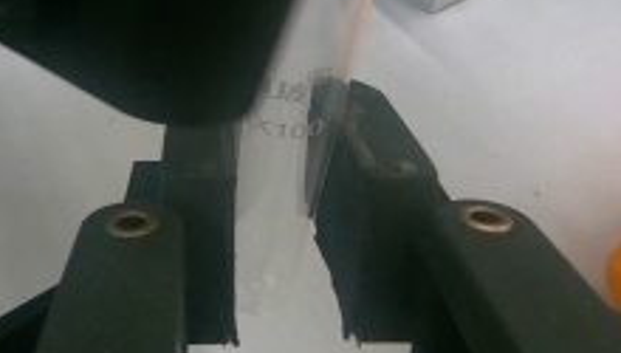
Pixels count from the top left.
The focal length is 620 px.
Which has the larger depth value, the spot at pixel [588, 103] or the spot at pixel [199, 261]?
the spot at pixel [588, 103]
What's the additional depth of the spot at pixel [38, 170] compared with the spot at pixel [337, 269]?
134 millimeters
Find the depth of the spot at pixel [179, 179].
75 millimeters
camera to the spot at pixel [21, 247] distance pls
207 millimeters
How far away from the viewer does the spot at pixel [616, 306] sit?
198 millimeters
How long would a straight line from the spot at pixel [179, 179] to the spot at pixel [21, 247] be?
158 millimeters
